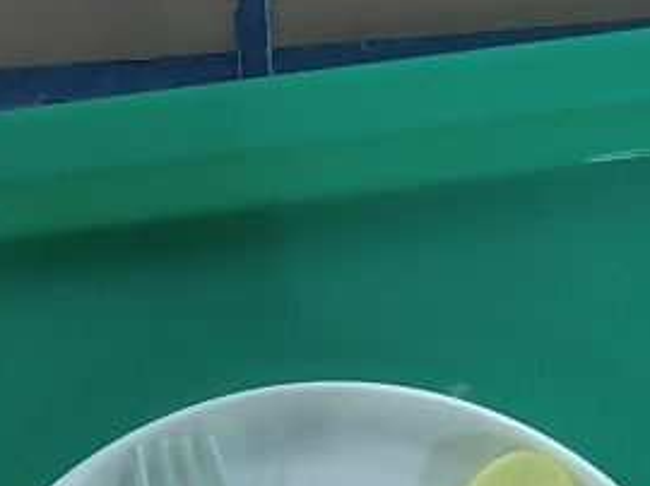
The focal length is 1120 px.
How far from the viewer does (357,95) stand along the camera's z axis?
0.23 meters

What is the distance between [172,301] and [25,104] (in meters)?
0.06

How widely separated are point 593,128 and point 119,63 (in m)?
0.11

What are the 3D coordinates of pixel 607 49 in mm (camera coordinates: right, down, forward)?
(58, -40, 226)

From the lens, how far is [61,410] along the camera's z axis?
261 millimetres

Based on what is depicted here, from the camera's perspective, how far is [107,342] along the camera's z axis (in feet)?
0.85

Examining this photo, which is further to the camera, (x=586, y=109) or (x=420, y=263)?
(x=420, y=263)

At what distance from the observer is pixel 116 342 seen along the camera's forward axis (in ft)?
0.85

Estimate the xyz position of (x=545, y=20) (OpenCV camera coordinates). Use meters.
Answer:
(0.052, -0.052, 0.260)

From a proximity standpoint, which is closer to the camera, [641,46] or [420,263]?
[641,46]

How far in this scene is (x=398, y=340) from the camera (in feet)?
0.84

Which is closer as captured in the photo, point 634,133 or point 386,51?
point 634,133

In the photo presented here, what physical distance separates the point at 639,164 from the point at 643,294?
30 millimetres

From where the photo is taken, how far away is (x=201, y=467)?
9.83 inches

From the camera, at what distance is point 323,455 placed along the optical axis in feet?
0.82

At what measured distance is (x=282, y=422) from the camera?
0.25 meters

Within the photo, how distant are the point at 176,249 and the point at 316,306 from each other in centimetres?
3.5

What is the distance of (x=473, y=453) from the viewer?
246 millimetres

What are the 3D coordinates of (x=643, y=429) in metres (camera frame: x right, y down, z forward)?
(0.073, 0.043, 0.253)

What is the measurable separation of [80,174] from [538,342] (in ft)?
0.35
